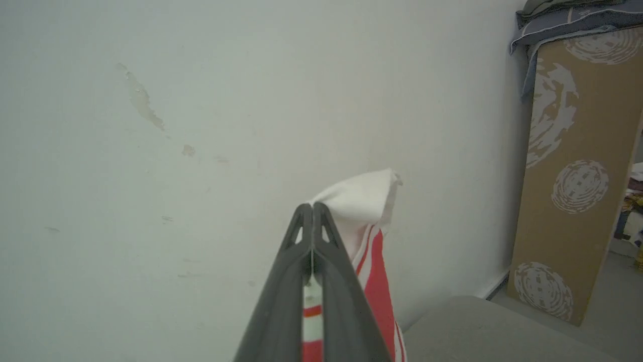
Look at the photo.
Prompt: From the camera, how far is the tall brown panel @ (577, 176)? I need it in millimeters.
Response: The tall brown panel @ (577, 176) sits about 718 mm away.

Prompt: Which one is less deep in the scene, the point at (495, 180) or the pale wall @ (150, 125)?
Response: The pale wall @ (150, 125) is closer to the camera.

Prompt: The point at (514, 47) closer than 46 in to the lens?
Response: yep

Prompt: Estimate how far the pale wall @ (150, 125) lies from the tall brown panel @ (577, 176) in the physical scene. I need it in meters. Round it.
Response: Estimated: 1.09 m.

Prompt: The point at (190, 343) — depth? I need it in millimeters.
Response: Estimated at 385 mm.

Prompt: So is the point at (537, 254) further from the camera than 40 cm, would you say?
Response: yep

